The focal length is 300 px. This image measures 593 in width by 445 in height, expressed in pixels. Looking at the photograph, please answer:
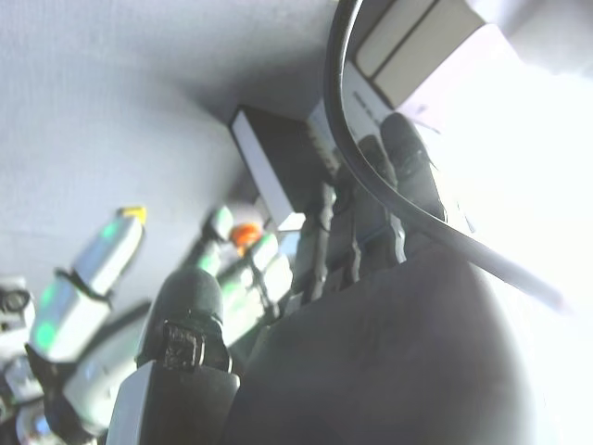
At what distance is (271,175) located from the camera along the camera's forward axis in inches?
15.81

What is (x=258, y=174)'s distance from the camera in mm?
419

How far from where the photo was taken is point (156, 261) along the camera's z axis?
66.6 centimetres

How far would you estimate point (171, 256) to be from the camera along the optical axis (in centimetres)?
66.6

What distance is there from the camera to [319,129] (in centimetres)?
52.1

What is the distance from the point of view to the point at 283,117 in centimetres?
49.3

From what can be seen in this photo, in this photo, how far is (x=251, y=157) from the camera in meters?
0.428

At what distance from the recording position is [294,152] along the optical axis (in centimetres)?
44.5

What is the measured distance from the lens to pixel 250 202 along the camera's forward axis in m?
0.604
